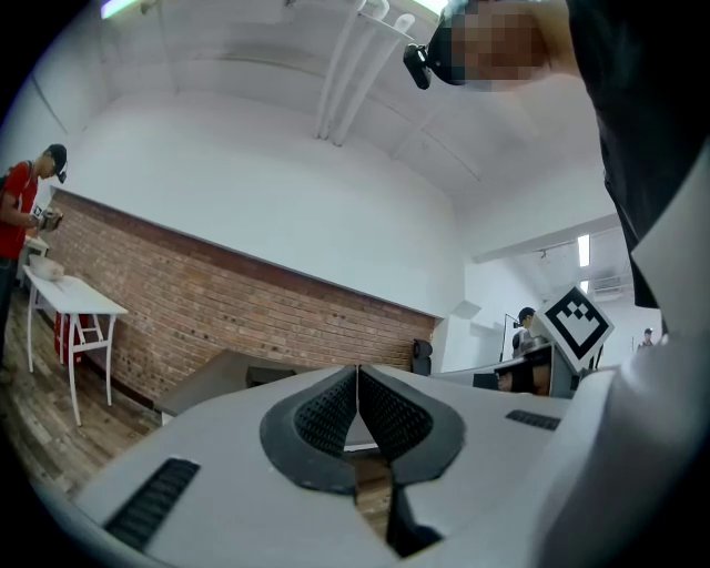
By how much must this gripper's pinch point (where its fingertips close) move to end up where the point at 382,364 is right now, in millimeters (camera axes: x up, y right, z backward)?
(-699, 222, -1340)

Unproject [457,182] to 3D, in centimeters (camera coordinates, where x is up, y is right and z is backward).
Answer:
(141.6, 140.6, -194.0)

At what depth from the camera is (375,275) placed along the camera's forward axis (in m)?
1.39

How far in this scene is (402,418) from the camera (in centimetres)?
6.1

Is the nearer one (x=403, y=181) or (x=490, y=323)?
(x=403, y=181)

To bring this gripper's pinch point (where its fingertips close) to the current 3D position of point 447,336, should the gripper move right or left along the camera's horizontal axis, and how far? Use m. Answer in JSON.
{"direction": "right", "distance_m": 0.938}

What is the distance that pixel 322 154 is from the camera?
1.37 m

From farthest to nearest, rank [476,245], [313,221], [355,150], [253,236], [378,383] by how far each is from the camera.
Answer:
[476,245], [355,150], [313,221], [253,236], [378,383]

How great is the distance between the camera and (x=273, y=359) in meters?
1.09

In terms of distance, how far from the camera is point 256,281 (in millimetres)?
1127

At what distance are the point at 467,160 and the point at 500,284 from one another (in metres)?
2.08

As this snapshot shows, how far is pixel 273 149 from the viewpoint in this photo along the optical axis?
1171 mm

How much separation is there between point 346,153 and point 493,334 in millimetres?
3124

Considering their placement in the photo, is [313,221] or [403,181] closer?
[313,221]

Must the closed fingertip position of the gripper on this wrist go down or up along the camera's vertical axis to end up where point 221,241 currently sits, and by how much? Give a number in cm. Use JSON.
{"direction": "up", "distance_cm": 33.7}

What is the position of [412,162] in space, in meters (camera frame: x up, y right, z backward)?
(1.564, 0.709, -1.839)

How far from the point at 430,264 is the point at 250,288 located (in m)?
1.70

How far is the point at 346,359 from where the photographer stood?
4.329 ft

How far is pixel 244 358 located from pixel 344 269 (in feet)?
3.11

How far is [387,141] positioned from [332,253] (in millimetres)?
1603

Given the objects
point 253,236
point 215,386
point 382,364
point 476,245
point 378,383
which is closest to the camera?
point 378,383

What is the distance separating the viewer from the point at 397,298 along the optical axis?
1.45m

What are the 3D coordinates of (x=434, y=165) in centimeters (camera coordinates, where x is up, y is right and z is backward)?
(152.8, 100.1, -180.7)

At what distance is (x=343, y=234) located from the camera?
132.8 centimetres

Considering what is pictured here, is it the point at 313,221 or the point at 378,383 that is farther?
the point at 313,221

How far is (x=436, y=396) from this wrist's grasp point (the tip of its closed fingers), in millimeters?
56

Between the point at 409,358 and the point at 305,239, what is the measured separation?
1493mm
